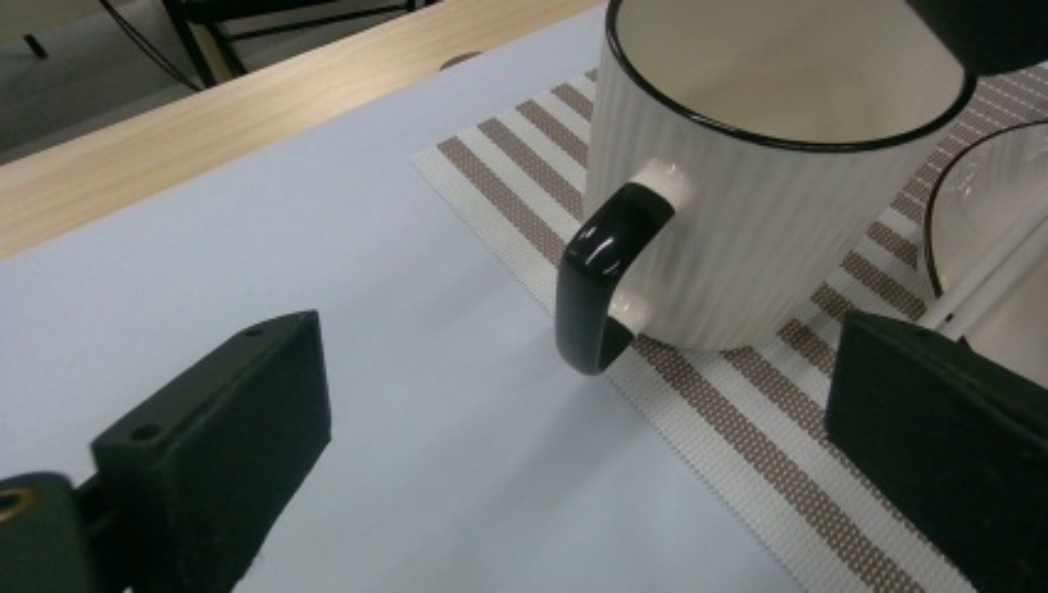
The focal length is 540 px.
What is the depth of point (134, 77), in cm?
140.4
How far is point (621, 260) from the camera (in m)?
0.12
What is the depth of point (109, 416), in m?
0.18
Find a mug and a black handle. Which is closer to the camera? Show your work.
Mug: pixel (777, 107), depth ~ 18.6 cm
Black handle: pixel (621, 228), depth ~ 11.7 cm
Depths: 11.7 < 18.6
Closer: black handle
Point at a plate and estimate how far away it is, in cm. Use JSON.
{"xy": [992, 184], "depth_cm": 21.2}
